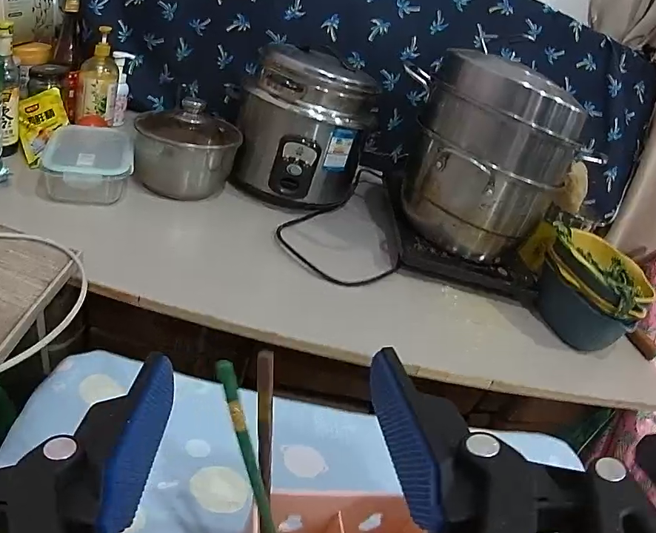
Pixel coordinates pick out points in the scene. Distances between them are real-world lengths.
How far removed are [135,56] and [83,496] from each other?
1.110 m

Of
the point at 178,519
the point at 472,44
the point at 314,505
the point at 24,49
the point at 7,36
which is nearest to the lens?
the point at 314,505

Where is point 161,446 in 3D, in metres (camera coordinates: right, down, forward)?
(-0.156, 0.178, 0.396)

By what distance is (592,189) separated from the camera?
95.1 cm

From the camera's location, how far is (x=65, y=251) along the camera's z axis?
480 millimetres

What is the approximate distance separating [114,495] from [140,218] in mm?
635

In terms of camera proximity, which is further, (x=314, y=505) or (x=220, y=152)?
(x=220, y=152)

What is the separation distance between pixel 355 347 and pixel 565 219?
0.564 meters

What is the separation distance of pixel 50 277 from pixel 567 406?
92.8 cm

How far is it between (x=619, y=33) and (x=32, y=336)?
1.377m

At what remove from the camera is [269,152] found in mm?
739

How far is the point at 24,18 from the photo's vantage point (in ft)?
2.220

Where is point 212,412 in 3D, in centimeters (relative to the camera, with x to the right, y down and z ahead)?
(-11.8, 15.6, 45.4)

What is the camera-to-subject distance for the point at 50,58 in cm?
72.7

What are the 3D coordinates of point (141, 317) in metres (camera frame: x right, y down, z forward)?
(-0.277, 0.079, 0.641)

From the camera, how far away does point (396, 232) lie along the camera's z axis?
0.793 metres

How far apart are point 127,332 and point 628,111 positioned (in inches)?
46.30

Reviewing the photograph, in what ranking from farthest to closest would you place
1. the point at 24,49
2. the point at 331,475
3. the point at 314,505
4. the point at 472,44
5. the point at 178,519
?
the point at 472,44 → the point at 24,49 → the point at 331,475 → the point at 178,519 → the point at 314,505

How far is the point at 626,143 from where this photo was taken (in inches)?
35.44

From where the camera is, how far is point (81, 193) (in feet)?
1.985

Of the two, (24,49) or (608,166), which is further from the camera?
(608,166)

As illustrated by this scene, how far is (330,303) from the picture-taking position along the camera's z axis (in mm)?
620

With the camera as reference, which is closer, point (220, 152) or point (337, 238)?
point (220, 152)
